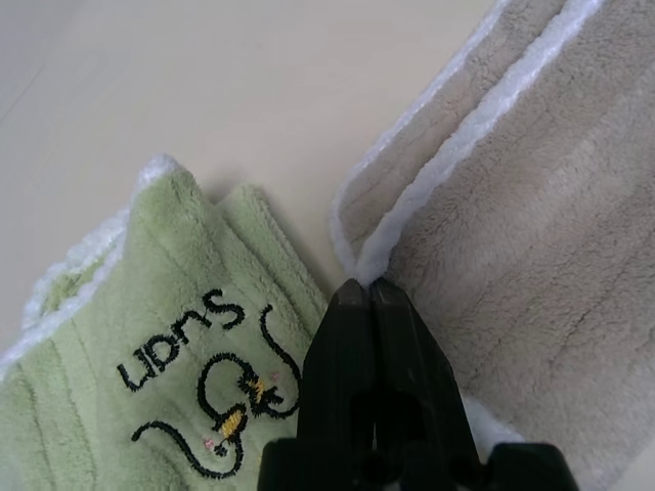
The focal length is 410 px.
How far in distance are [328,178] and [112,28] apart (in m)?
0.18

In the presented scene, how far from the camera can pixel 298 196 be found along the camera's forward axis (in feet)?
0.59

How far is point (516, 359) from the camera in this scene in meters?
0.12

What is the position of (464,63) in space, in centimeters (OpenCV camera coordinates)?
(5.3, -7.3, 15.5)

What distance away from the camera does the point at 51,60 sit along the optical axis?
260 mm

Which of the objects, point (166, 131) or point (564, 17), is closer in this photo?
point (564, 17)

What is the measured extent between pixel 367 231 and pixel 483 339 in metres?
0.05

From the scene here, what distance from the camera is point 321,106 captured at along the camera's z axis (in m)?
0.18

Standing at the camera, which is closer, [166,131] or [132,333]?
[132,333]

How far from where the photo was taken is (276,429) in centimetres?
11.9

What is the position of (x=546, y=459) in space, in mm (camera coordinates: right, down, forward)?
(33, 32, 61)

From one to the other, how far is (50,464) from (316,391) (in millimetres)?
122

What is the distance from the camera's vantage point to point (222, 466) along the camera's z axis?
119 mm

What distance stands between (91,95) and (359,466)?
26.3cm

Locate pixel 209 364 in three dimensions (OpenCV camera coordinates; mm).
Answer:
(-36, 35, 123)

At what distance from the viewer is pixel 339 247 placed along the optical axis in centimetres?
14.9

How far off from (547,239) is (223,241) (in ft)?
0.33

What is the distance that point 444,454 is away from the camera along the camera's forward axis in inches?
2.51

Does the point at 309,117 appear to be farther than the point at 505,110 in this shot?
Yes

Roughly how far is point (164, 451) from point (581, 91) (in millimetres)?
173

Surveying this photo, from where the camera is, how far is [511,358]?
11.8 cm
